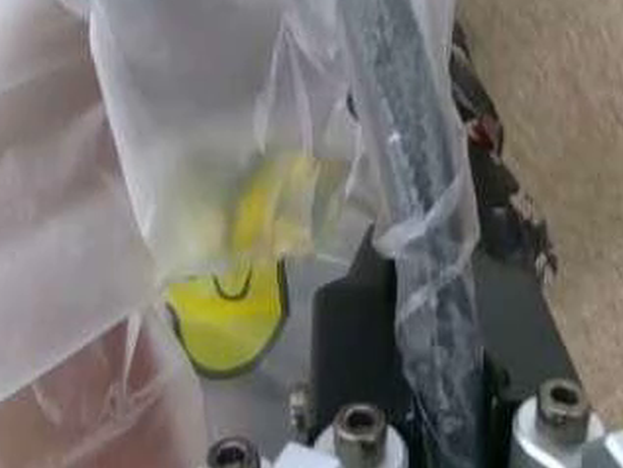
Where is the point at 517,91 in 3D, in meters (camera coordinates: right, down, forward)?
(0.140, -0.072, 0.430)

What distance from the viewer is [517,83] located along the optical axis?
1.414 ft

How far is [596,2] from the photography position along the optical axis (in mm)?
413

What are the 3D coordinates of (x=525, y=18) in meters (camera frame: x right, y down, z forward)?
(0.147, -0.111, 0.435)

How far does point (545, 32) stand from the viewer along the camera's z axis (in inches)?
16.82

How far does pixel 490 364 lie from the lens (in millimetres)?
97

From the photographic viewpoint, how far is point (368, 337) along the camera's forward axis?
0.10 metres

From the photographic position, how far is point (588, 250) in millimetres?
388

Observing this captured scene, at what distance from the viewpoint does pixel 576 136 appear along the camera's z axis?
405 millimetres

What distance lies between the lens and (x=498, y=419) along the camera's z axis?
92 millimetres

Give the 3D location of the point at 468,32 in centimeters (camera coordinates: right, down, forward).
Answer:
(11.3, -10.8, 45.6)

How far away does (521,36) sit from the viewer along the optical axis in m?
0.43
